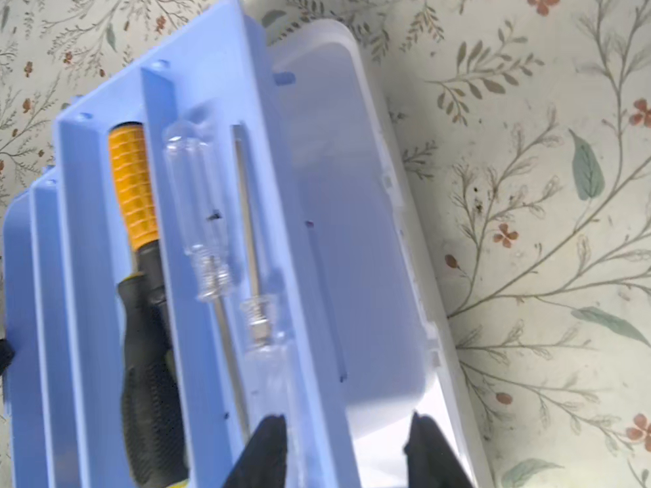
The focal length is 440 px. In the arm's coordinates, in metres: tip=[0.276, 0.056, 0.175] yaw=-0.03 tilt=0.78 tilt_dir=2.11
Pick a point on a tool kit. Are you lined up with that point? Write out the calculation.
Tool kit: pixel (220, 287)
Spot straight below the gripper: (344, 441)
Error right in the picture ≈ -0.104 m
Error up in the picture ≈ 0.026 m
Picture right, in the arm's axes = (cos(yaw), sin(yaw)) = (cos(-0.03), sin(-0.03)) = (1.000, -0.030)
Picture up, in the arm's axes = (-sin(yaw), cos(yaw)) = (0.030, 1.000)
Move = error right × picture right + error up × picture up = -0.104 × (1.000, -0.030) + 0.026 × (0.030, 1.000) = (-0.103, 0.029) m
Target = tip + move = (0.276, 0.056) + (-0.103, 0.029) = (0.173, 0.085) m
Length of the move = √((-0.103)² + 0.029²) = 0.107 m
Lined up (within 0.02 m)? 0.107 ≥ 0.02, so no
